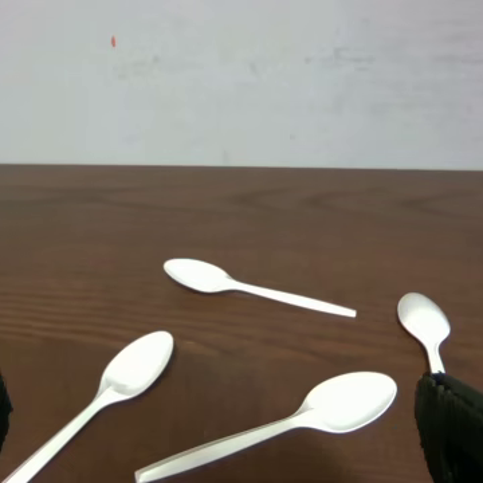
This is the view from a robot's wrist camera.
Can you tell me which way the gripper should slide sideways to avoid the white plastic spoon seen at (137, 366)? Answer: Right.
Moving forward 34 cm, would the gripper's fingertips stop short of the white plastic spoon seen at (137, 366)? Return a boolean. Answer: False
